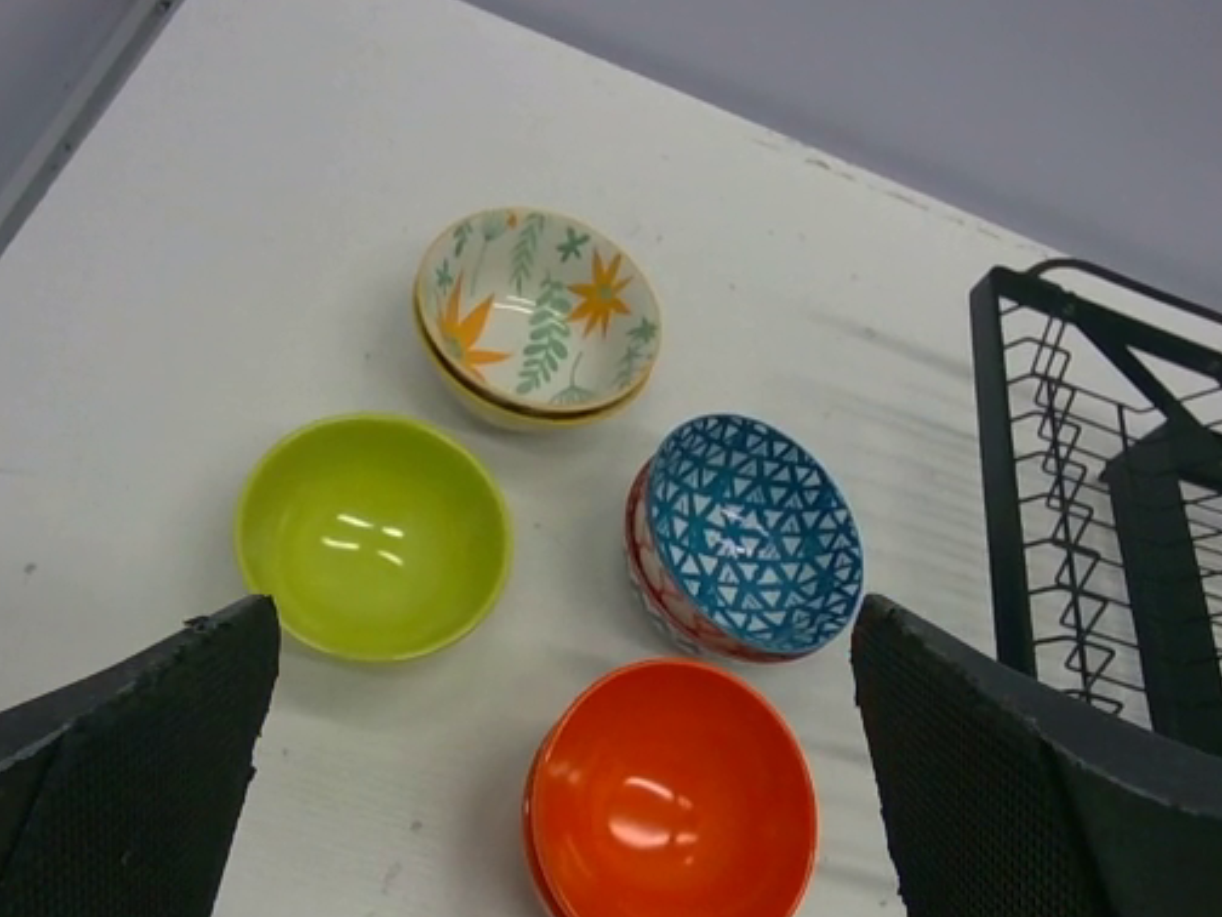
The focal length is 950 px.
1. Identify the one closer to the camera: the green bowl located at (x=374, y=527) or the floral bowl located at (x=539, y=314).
green bowl
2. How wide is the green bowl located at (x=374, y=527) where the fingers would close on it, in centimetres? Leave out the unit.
11.0
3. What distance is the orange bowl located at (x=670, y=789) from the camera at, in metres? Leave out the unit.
0.390
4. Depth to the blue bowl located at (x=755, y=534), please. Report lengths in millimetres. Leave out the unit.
479
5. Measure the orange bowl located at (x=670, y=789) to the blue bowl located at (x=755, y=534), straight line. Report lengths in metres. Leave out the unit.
0.145
